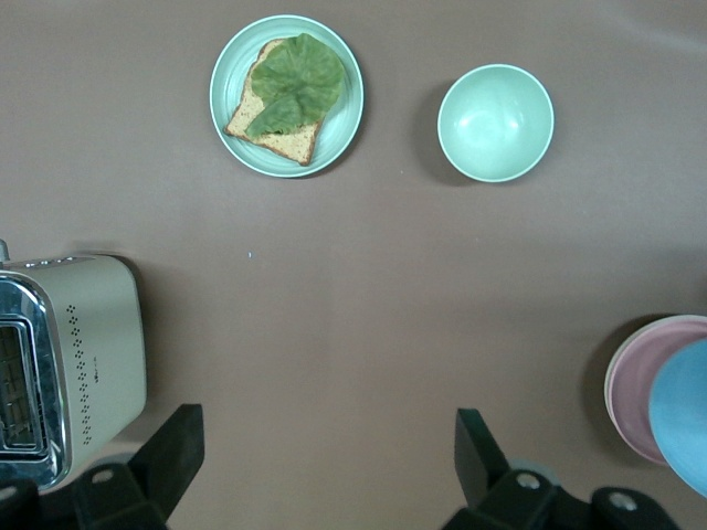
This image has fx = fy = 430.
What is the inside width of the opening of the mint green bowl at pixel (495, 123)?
12.5 centimetres
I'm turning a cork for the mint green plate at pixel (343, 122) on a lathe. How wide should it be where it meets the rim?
18.8 centimetres
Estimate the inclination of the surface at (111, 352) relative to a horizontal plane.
89°
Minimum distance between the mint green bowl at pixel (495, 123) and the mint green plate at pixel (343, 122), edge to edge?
9.4 centimetres
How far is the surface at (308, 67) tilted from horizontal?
2°
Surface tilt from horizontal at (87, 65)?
0°
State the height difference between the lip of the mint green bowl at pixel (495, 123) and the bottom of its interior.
3.7 centimetres
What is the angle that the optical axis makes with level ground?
81°
